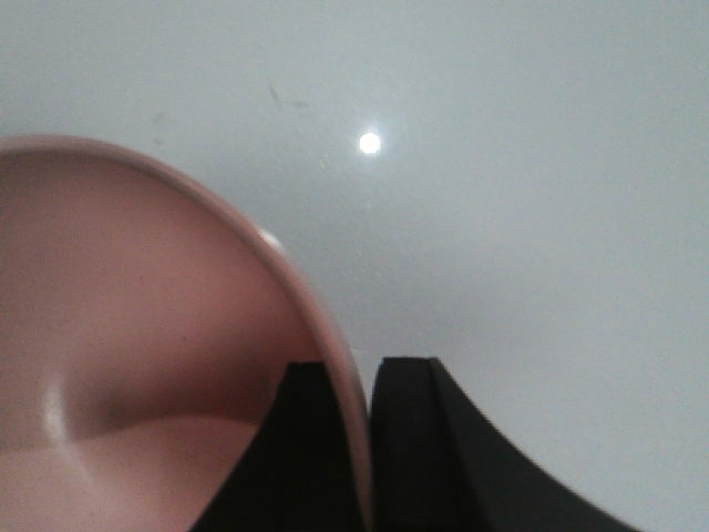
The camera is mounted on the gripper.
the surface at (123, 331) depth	15 cm
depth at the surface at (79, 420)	16 cm
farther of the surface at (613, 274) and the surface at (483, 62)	The surface at (483, 62)
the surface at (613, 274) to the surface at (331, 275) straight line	15 cm
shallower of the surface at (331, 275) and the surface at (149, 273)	The surface at (149, 273)
